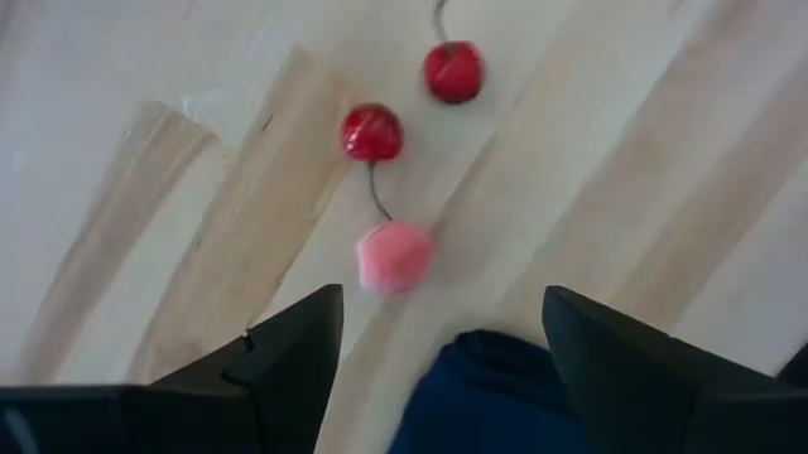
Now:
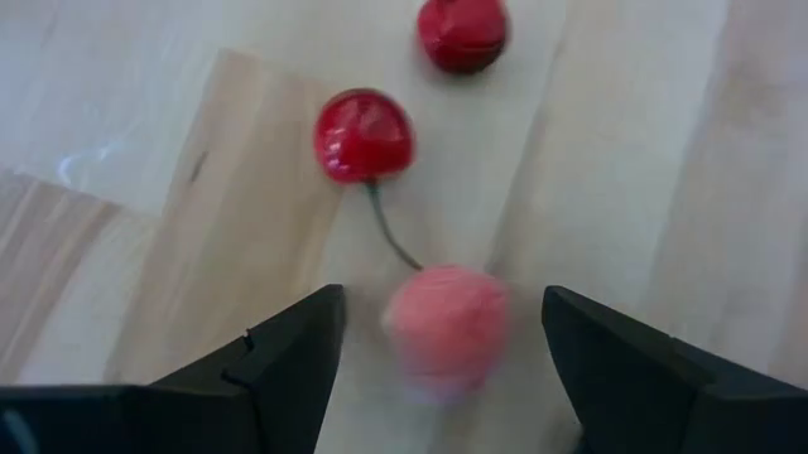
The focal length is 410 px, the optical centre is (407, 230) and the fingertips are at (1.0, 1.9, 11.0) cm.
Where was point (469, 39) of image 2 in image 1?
[451, 88]
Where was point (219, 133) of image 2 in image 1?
[284, 103]
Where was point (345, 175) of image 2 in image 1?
[355, 156]
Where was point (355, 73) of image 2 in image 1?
[378, 82]
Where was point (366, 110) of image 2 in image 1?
[376, 119]
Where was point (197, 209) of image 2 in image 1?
[262, 150]
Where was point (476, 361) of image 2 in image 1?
[403, 281]
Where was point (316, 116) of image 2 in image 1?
[346, 112]
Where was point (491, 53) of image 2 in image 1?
[468, 95]
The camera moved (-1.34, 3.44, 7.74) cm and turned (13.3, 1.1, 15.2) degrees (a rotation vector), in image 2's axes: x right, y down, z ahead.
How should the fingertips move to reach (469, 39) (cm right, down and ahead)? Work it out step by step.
In image 1: (451, 88)
Lens distortion: small
Corrected for the turn = (451, 88) rotated by (-13.3, -1.1, -15.2) degrees = (417, 182)
Disparity in y = 182 - 39 = 143 px
Pixels from centre = 182 - 230 = -48 px
Depth = (focal length * move down - pixels from centre * move ahead) / disparity = (410 * 3.44 - (-48) * 7.74) / 143 = (1410.4 - (-371.52)) / 143 = 1781.92 / 143 = 12.5 cm
Right of the camera = (x - centre x) * depth / focal length = (469 - 407) * 12.5 / 410 = 1.9 cm
Down from the camera = (y - centre y) * depth / focal length = (39 - 230) * 12.5 / 410 = -5.8 cm
Offset = (right, down, depth) - fingertips = (1.9, -5.8, 12.5) - (1.0, 1.9, 11.0) = (0.9, -7.7, 1.5) cm
Is that point where the fingertips would close? no
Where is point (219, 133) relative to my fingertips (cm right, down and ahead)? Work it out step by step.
In image 1: (284, 103)
Lens distortion: small
Corrected for the turn = (284, 103) rotated by (-13.3, -1.1, -15.2) degrees = (264, 237)
Disparity in y = 237 - 133 = 104 px
Pixels from centre = 237 - 230 = 7 px
Depth = (focal length * move down - pixels from centre * move ahead) / disparity = (410 * 3.44 - 7 * 7.74) / 104 = (1410.4 - 54.18) / 104 = 1356.22 / 104 = 13.0 cm
Right of the camera = (x - centre x) * depth / focal length = (219 - 407) * 13.0 / 410 = -6.0 cm
Down from the camera = (y - centre y) * depth / focal length = (133 - 230) * 13.0 / 410 = -3.1 cm
Offset = (right, down, depth) - fingertips = (-6.0, -3.1, 13.0) - (1.0, 1.9, 11.0) = (-7.0, -5.0, 2.0) cm
Is that point where the fingertips would close? no
